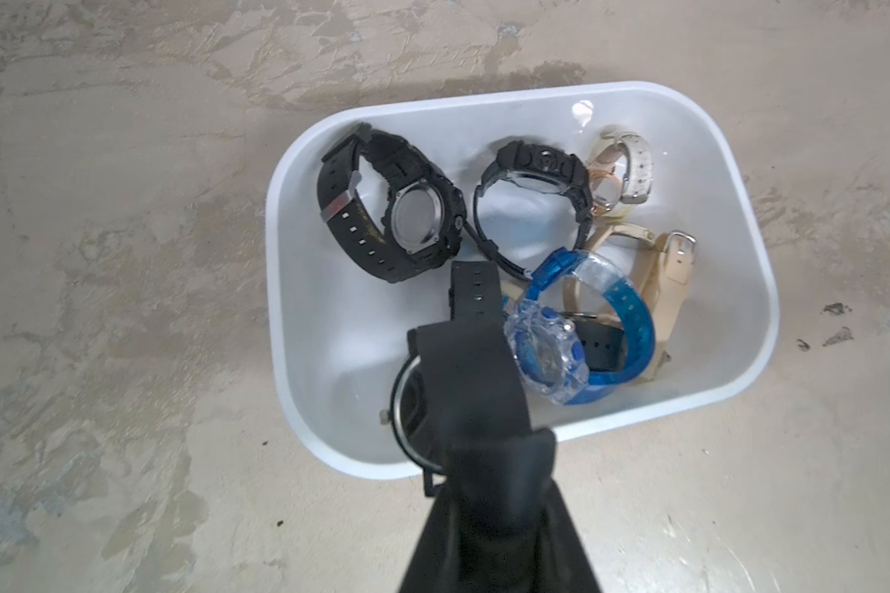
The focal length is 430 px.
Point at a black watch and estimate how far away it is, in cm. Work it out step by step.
Pixel: (393, 244)
Endpoints: (333, 147), (441, 263)
Apparent span = √((441 − 333)² + (263 − 147)²) = 158 px
True span ≈ 7.4 cm
Depth = focal length × true span / apparent span = 430 × 7.4 / 158 = 20.1 cm
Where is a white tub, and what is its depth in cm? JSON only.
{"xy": [343, 318], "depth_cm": 24.5}
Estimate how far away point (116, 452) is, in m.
0.220
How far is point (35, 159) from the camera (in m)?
0.253
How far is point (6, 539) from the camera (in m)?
0.206
